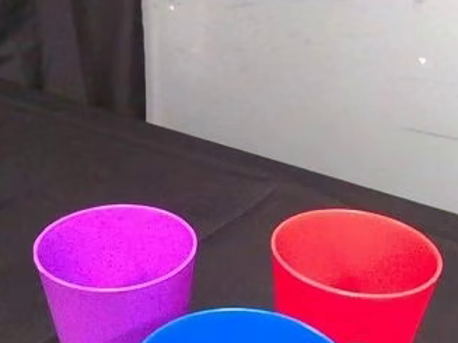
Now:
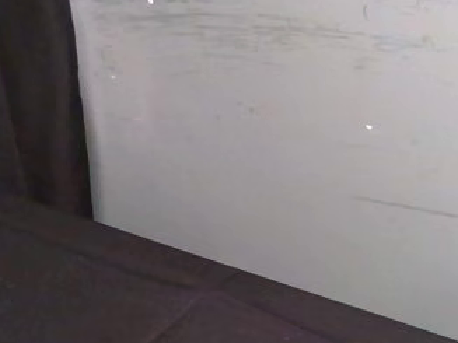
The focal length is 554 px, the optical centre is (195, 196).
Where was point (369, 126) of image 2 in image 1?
[422, 60]
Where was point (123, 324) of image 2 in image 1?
[210, 203]
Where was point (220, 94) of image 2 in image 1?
[278, 26]
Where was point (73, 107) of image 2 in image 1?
[133, 35]
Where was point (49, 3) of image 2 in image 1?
out of view
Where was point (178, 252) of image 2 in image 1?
[250, 155]
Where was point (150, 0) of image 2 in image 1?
out of view
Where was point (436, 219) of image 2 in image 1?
out of view
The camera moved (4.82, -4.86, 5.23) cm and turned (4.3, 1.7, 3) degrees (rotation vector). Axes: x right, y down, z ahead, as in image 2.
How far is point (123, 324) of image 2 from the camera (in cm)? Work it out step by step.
Match in image 1: (210, 203)
Lens distortion: small
With the camera's turn undone = (210, 203) rotated by (-4.3, -1.7, -3) degrees = (195, 244)
Shift in y = 244 - 324 = -80 px
Pixels from centre = 244 - 196 = 48 px
Depth = (focal length * move down - pixels from centre * move ahead) / shift = (554 * (-4.86) - 48 * 5.23) / (-80) = (-2692.44 - 251.04) / (-80) = -2943.48 / (-80) = 36.8 cm
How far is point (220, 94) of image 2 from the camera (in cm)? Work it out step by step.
Match in image 1: (278, 26)
Lens distortion: small
With the camera's turn undone = (278, 26) rotated by (-4.3, -1.7, -3) degrees = (252, 68)
Shift in x = 252 - 220 = 32 px
Pixels from centre = 252 - 195 = 57 px
Depth = (focal length * move right - pixels from centre * move ahead) / shift = (554 * 4.82 - 57 * 5.23) / 32 = (2670.28 - 298.11) / 32 = 2372.17 / 32 = 74.1 cm
